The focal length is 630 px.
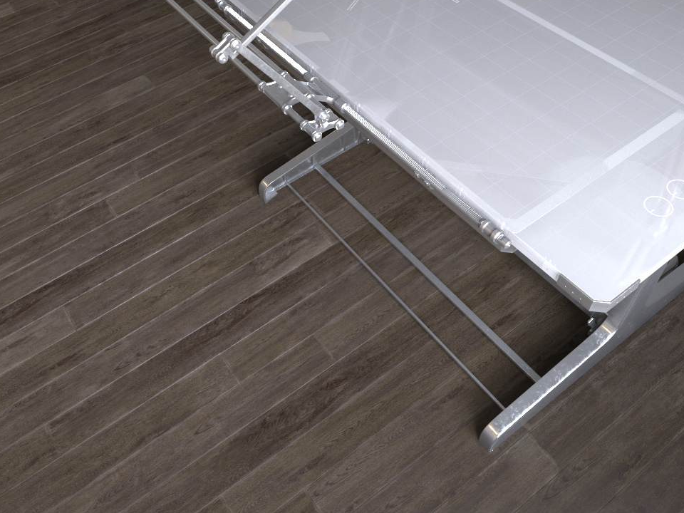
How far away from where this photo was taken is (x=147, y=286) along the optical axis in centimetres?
191

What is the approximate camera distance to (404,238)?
1.94 metres

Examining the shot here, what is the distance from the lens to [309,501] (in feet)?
4.95

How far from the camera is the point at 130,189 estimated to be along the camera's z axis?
7.07 feet

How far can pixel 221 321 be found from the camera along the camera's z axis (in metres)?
1.82

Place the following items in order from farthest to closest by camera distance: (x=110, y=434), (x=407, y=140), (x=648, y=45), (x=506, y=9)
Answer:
1. (x=110, y=434)
2. (x=506, y=9)
3. (x=648, y=45)
4. (x=407, y=140)

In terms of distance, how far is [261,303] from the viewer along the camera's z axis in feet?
6.04

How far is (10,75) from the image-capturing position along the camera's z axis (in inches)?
102

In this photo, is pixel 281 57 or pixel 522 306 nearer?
pixel 281 57

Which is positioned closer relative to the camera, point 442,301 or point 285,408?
point 285,408

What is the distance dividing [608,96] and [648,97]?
2.7 inches

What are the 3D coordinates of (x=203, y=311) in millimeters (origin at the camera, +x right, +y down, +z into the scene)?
(-403, 160, 1842)

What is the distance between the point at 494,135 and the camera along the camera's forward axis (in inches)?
42.3

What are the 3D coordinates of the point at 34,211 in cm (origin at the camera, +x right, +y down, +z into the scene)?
(-104, -15, 213)

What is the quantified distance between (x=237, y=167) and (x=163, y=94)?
0.55 meters

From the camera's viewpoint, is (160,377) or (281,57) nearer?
(281,57)

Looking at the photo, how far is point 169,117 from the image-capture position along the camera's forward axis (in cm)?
237

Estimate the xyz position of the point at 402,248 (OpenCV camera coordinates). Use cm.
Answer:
(18, -3, 190)

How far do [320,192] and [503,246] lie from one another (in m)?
1.20

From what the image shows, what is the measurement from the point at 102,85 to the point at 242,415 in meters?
1.58

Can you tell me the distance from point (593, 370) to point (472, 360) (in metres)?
0.31

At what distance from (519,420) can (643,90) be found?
2.60 feet

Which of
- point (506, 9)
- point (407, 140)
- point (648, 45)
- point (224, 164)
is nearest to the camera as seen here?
point (407, 140)
